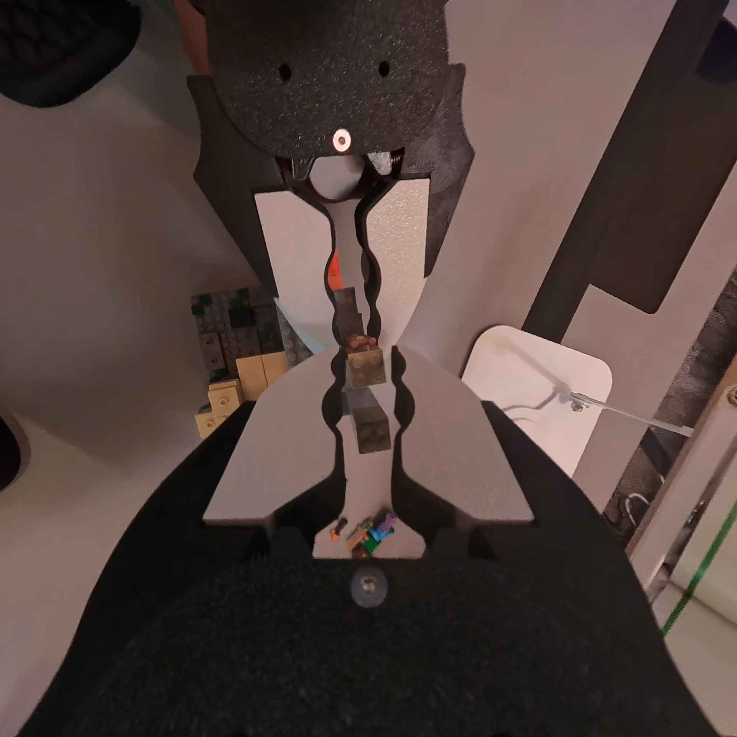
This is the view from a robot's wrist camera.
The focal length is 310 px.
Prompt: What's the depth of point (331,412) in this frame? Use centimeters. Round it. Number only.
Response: 10

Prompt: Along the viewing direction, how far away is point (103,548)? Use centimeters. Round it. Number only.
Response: 29

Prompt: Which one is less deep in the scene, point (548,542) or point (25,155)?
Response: point (548,542)

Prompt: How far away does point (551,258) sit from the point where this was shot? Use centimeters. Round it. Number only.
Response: 30

